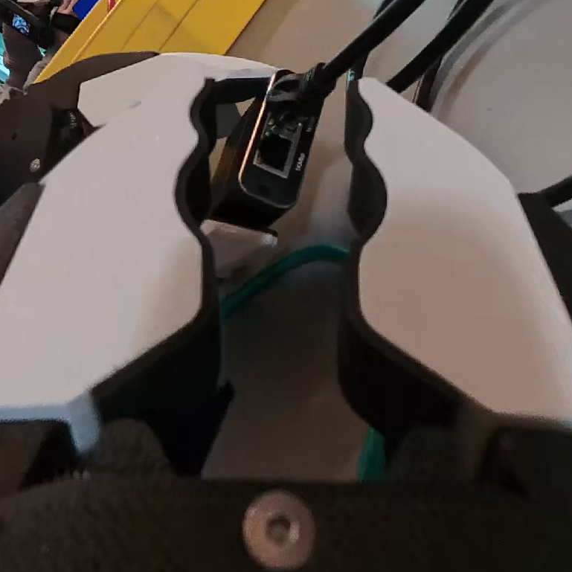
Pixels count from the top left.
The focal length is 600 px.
1. i need the depth for the surface at 467,219
(Unit: inches)
About 3.6 inches
2. Of the surface at 340,478 and the surface at 21,428, which has the smaller depth?
The surface at 21,428
3. Which is closer to where the photo was taken from, the surface at 12,306 or the surface at 195,36?
The surface at 12,306
